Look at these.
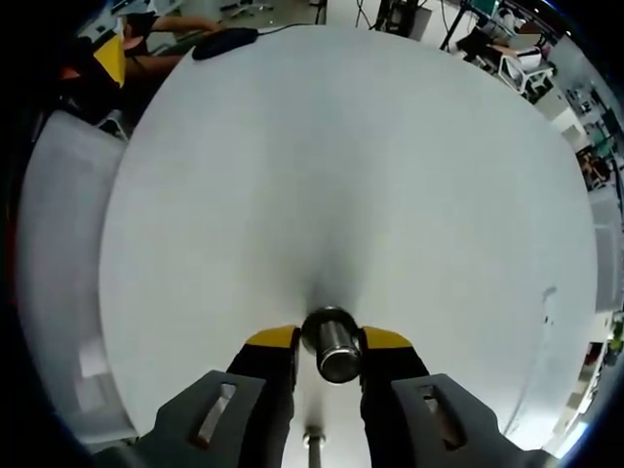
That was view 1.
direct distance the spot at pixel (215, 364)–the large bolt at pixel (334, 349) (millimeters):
117
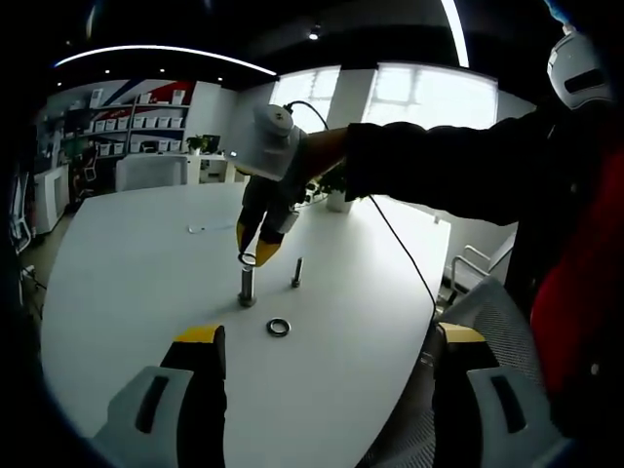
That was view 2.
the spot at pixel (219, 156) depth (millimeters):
2627
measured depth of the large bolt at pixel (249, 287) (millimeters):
299
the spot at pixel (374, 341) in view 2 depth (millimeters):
306
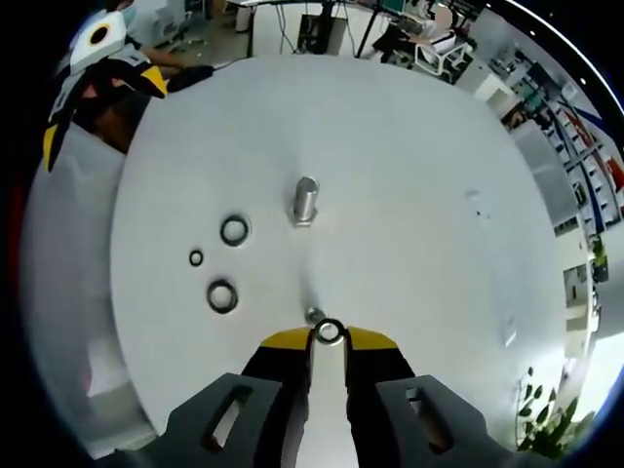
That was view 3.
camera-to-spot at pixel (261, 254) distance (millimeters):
210
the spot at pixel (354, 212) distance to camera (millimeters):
243
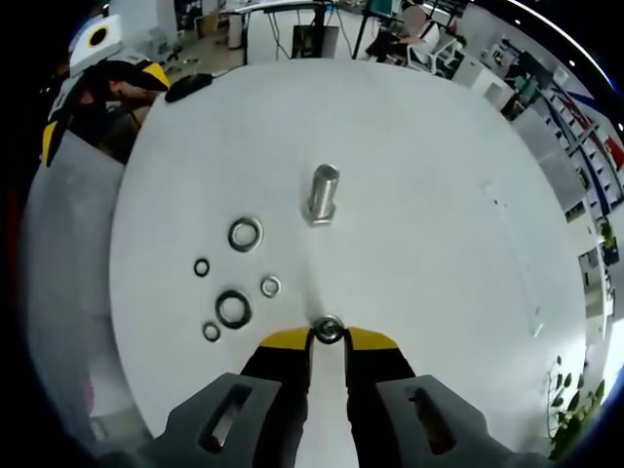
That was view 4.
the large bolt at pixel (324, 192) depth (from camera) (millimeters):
159
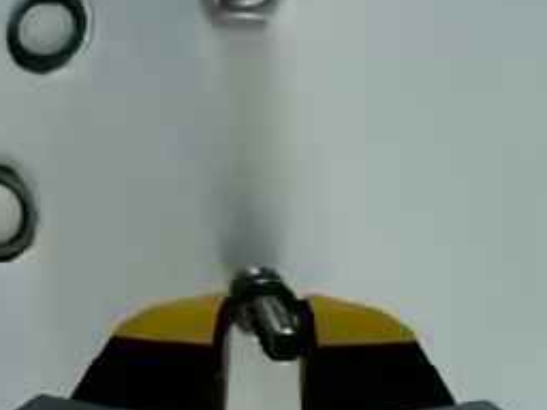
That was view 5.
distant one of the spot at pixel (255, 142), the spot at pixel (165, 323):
spot at pixel (255, 142)
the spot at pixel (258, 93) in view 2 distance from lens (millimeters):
3951
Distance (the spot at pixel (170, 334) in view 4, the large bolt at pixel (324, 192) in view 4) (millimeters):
196
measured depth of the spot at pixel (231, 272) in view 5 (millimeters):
155
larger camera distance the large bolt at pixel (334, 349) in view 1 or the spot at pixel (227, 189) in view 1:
spot at pixel (227, 189) in view 1
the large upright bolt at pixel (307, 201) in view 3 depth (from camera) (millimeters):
180
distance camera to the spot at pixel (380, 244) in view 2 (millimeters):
768
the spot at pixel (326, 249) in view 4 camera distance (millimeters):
195
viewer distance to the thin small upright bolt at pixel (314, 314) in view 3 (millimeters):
200
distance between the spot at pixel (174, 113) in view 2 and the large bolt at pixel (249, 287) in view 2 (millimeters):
5119
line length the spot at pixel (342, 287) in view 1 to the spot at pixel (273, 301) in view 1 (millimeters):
49
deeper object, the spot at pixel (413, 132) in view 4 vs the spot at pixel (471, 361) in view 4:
spot at pixel (413, 132) in view 4
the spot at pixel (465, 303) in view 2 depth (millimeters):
313
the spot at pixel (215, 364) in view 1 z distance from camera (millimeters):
126
